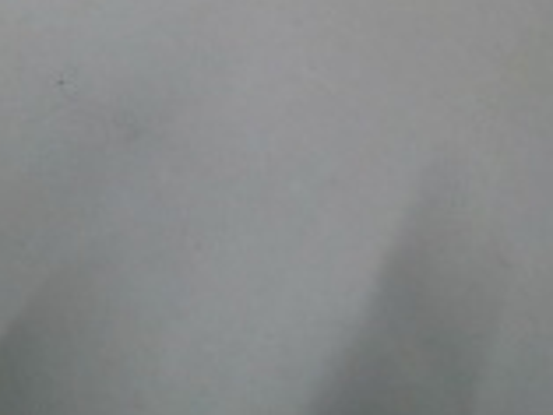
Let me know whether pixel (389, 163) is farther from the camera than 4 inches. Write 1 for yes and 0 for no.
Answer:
1
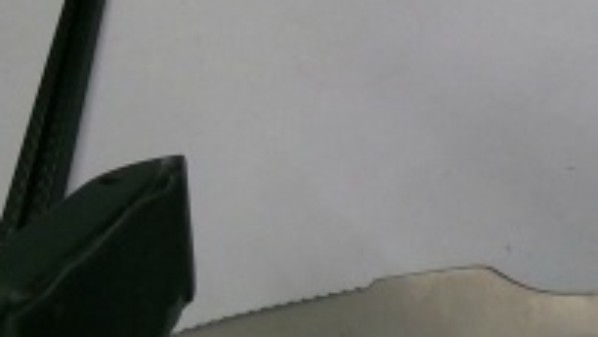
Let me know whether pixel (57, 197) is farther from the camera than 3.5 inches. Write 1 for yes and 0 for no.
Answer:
1
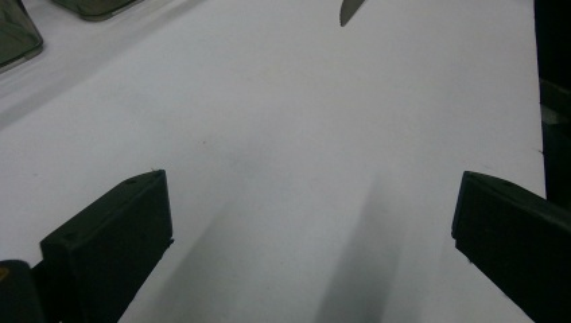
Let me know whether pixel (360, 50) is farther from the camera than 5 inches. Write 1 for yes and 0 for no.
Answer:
1
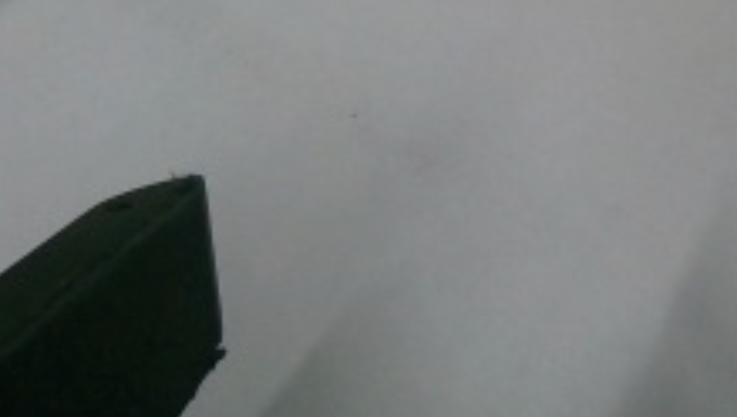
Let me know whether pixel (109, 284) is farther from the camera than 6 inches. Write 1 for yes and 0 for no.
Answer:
0
